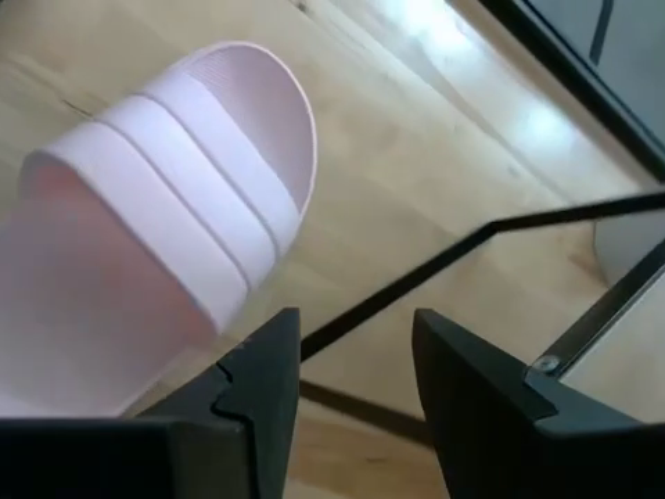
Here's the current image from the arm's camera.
Query: camera to pixel (265, 365) distance pls
(Unit: centimeters)
Result: 7.2 cm.
Query: which is deeper pixel (466, 239) or pixel (154, 60)
Result: Pixel (466, 239).
Query: Need depth of pixel (500, 158) from the camera. (Unit: centimeters)
Result: 33.6 cm.
Query: Work out how far pixel (521, 222) is from the camera's viewpoint. (Unit: centimeters)
Result: 31.7 cm.
Query: How far away from the viewer does pixel (179, 130) sit? (Unit: centimeters)
Result: 17.2 cm.
